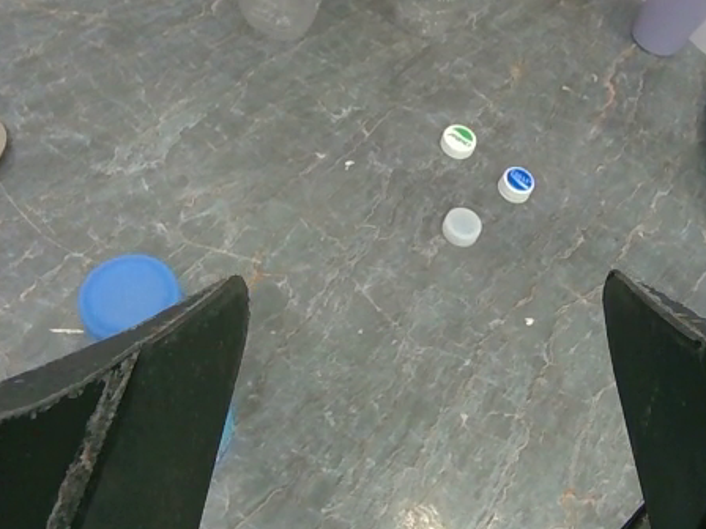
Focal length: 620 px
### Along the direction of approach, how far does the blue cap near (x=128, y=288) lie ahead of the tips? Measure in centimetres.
Roughly 3.2 centimetres.

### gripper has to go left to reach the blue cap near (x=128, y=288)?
yes

